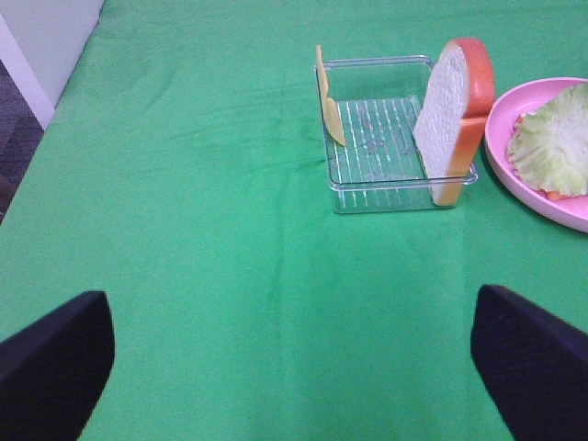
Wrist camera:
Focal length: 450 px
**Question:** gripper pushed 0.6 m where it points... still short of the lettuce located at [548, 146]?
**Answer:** no

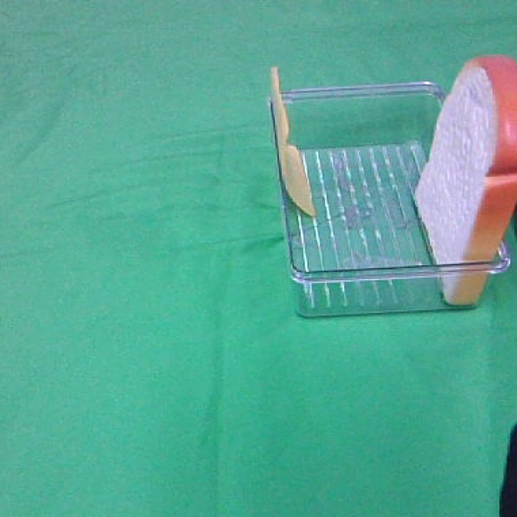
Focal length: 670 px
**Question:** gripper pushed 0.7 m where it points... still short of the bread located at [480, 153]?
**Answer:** no

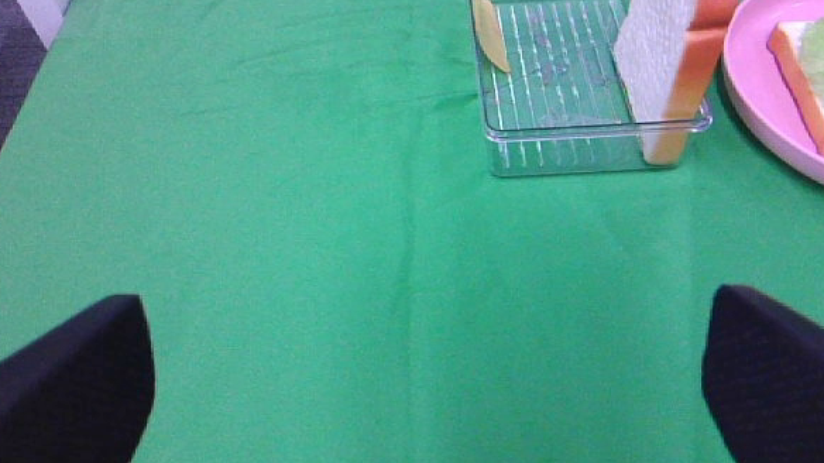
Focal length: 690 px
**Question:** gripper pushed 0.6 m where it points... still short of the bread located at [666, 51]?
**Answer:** no

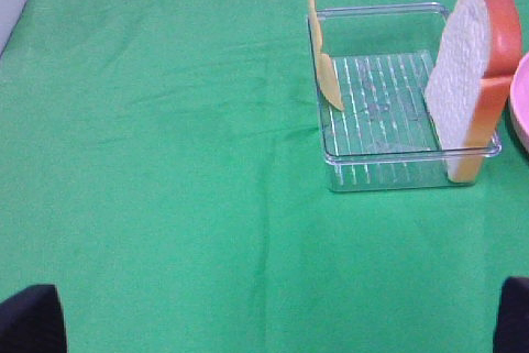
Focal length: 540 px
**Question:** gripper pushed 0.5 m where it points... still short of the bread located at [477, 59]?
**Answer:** no

